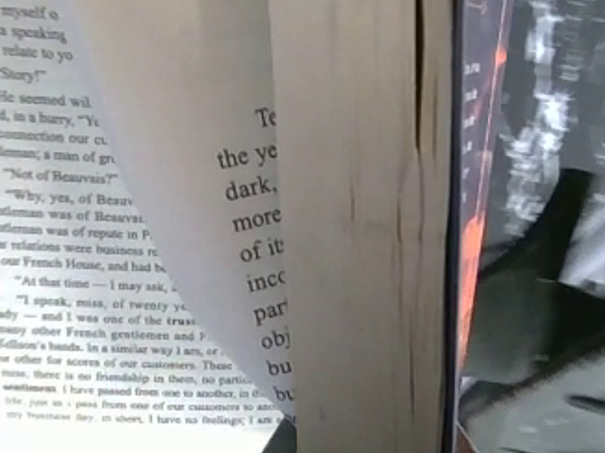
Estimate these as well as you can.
<question>What is the Euclidean distance between pixel <372, 331> and pixel <502, 156>, in millimeters? Answer in a sentence.</question>
<answer>As the crow flies, pixel <372, 331> to pixel <502, 156> is 347 mm.</answer>
<question>More than 700 mm between the camera and pixel <502, 156>? Return a boolean.</question>
<answer>False</answer>
<question>I want the depth gap: how far behind pixel <386, 288> is pixel <592, 51>, in millimeters? Answer in a sentence.</question>
<answer>The distance from the camera to pixel <592, 51> exceeds that to pixel <386, 288> by 375 mm.</answer>
<question>dist pixel <386, 288> to pixel <592, 51>, in millimeters? Answer in a sentence.</question>
<answer>In the real scene, pixel <386, 288> and pixel <592, 51> are separated by 431 mm, point to point.</answer>
<question>Along the viewing direction, how far away is pixel <372, 331>, in millimeters? Answer in a sentence.</question>
<answer>Seen from the camera, pixel <372, 331> lies at a depth of 85 mm.</answer>
<question>Pixel <409, 286> from pixel <381, 69>, distance, in millimeters? Answer in a sentence.</question>
<answer>As the crow flies, pixel <409, 286> to pixel <381, 69> is 24 mm.</answer>
<question>Looking at this photo, what's the depth of pixel <409, 286>, in millimeters? Answer in a sentence.</question>
<answer>Along the camera's viewing axis, pixel <409, 286> is 83 mm out.</answer>
<question>I'd like the distance from the camera to pixel <450, 273>. Report lengths in millimeters. Answer in a sentence.</question>
<answer>The distance from the camera to pixel <450, 273> is 82 mm.</answer>
